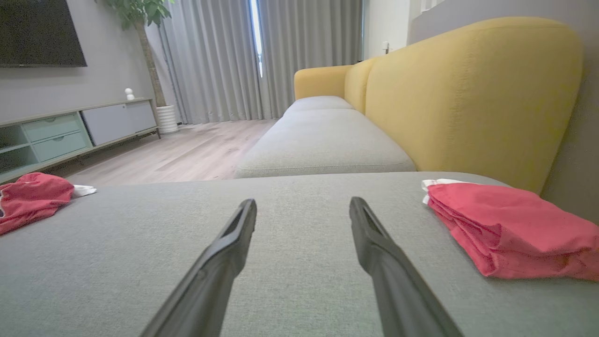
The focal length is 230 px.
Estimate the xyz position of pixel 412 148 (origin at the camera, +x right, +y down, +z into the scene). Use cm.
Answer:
(36.0, -12.4, 72.9)

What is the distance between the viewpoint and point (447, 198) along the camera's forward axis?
0.298 meters

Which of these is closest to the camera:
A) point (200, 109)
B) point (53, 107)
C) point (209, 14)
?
point (53, 107)

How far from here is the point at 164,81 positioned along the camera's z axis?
345.5 cm

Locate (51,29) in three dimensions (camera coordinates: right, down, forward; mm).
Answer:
(-2155, -1370, 1833)

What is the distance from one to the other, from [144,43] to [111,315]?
3656mm

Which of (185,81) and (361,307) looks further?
(185,81)

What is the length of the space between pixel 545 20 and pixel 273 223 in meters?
0.734

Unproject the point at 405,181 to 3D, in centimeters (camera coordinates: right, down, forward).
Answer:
(20.0, -1.0, 43.6)

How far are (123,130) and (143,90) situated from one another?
3.559 feet

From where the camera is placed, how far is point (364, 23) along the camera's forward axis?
9.723ft

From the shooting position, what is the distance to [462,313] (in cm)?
19.3

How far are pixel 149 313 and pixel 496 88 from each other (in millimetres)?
729

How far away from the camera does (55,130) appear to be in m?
1.699

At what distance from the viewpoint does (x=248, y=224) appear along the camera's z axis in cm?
9.3

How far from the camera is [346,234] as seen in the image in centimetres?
29.0

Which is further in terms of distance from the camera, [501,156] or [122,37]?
[122,37]

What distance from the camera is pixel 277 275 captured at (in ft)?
0.788

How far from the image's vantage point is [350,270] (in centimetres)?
24.0

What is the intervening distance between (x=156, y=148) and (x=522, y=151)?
111.51 inches

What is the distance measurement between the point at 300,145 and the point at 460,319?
2.092 feet

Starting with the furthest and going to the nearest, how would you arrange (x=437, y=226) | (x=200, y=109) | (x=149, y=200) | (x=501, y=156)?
(x=200, y=109) > (x=501, y=156) > (x=149, y=200) > (x=437, y=226)
